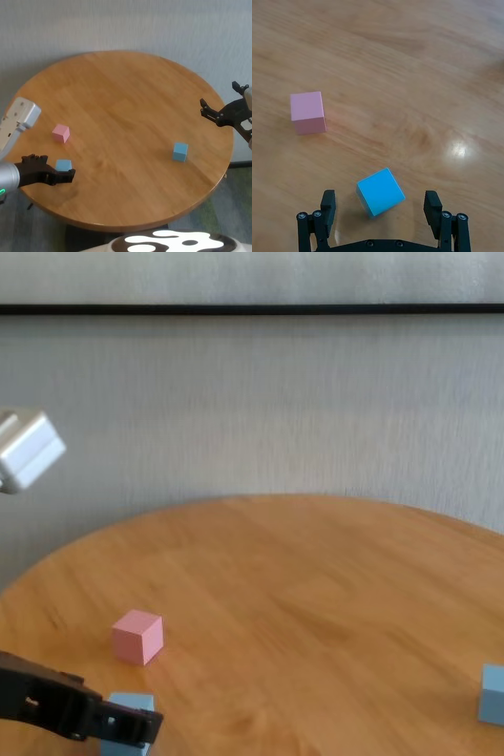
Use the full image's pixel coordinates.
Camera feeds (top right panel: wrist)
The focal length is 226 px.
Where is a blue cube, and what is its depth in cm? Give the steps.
Location: (380, 191)
Edge pixels: (370, 176), (389, 209)
Apparent size = sqrt((389 - 370)^2 + (209 - 176)^2) = 38 px
True size: about 3.0 cm
Depth = focal length * true size / apparent size = 226 * 3.0 / 38 = 17.8 cm
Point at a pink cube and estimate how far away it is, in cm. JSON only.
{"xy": [308, 112], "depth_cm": 20.9}
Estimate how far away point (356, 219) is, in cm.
20.2
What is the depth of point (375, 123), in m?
0.246
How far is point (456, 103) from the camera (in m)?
0.266
